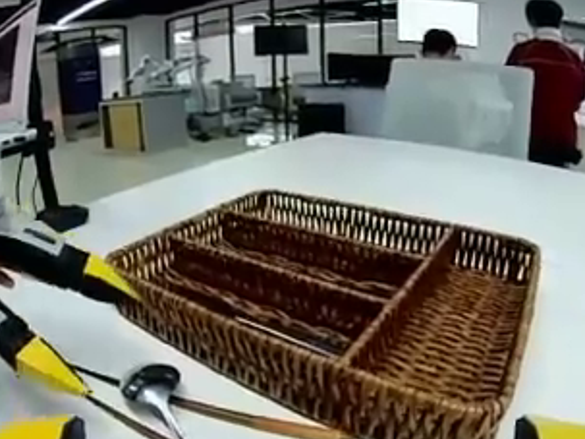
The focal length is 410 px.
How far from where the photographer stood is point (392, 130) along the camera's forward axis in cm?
120.5

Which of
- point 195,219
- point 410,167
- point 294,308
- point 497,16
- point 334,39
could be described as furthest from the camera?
point 334,39

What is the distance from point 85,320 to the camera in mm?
354

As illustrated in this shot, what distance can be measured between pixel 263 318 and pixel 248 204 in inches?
8.23

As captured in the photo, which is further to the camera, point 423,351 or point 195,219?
point 195,219

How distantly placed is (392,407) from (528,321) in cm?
12.2

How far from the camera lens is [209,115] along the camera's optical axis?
17.020ft

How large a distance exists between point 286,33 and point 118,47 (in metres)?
3.311

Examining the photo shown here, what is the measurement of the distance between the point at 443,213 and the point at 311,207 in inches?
8.67

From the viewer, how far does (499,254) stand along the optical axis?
15.26 inches

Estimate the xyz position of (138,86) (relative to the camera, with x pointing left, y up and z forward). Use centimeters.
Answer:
(219.6, 194.6, 539.4)

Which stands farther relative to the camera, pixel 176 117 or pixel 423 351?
pixel 176 117

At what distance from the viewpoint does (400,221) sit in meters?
0.445

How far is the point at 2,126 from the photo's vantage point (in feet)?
2.119

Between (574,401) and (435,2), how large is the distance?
3072 millimetres

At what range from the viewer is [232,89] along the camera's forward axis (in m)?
5.371

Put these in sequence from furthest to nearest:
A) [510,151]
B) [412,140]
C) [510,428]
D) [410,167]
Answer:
[412,140]
[510,151]
[410,167]
[510,428]

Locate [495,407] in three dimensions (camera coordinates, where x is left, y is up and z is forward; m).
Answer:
(-0.107, -0.096, 0.179)

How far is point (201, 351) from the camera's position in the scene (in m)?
0.297

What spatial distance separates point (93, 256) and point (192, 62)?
582.8cm

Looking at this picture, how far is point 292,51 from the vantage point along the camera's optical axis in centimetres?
394.1

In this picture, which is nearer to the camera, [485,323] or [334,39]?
[485,323]

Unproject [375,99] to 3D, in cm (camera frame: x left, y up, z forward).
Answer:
(-83.7, 122.3, 399.1)
